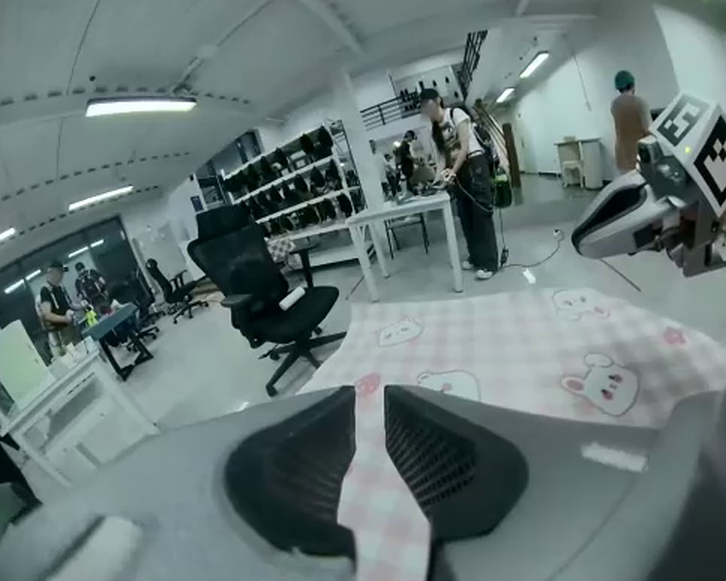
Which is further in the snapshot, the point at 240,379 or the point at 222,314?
the point at 222,314

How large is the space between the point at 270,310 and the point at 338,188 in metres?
1.904

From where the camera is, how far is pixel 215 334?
2.334 meters

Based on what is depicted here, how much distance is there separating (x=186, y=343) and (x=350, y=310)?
2.103 metres

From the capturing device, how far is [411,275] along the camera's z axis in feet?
7.367

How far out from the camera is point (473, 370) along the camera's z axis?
0.846 ft

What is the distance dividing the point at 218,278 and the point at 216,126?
3.322 metres

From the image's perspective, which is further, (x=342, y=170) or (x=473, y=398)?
(x=342, y=170)

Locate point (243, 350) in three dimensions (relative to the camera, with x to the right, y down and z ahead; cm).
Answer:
(-106.8, 54.8, 186.9)

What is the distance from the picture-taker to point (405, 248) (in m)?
3.037

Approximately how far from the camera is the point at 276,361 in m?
1.617

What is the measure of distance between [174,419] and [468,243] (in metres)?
2.799

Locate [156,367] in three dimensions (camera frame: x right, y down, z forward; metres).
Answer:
(-2.260, 0.872, 1.918)

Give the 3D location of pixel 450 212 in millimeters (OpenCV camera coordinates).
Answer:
(632, -558, 1509)

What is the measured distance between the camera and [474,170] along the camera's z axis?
162.2 cm

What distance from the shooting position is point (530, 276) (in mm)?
1618

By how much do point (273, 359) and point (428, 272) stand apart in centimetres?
162.2

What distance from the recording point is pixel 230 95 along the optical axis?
215.4 cm

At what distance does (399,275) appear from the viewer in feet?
7.619

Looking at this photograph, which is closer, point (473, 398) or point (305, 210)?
point (473, 398)

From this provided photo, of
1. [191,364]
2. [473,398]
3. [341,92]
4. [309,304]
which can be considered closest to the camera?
[473,398]

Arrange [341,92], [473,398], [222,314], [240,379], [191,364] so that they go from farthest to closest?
[222,314], [341,92], [191,364], [240,379], [473,398]

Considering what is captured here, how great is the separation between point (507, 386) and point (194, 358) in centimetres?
260.3
